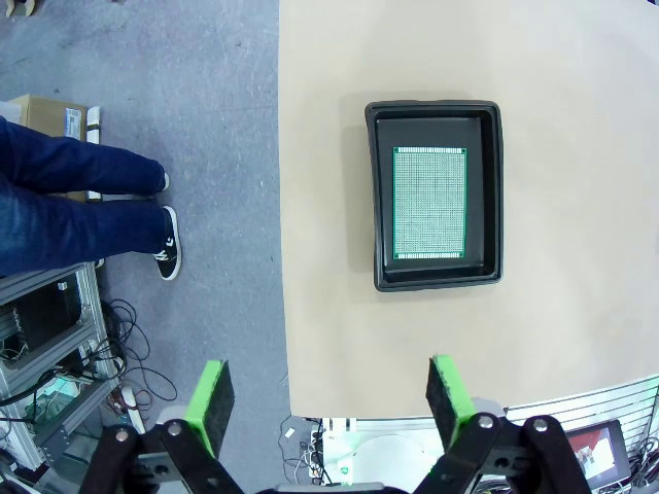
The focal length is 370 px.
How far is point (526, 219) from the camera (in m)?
0.384
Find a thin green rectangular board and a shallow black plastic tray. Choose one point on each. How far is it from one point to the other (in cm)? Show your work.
Thin green rectangular board: at (428, 174), depth ≈ 37.6 cm
Shallow black plastic tray: at (424, 124), depth ≈ 36.4 cm
Difference across the image ≈ 5.2 cm
Depth difference = 37.6 - 36.4 = 1.2 cm
Distance = √(difference across the image² + depth difference²) = √(5.2² + 1.2²) = 5.3 cm
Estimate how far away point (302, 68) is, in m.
0.359
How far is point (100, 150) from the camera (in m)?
0.892
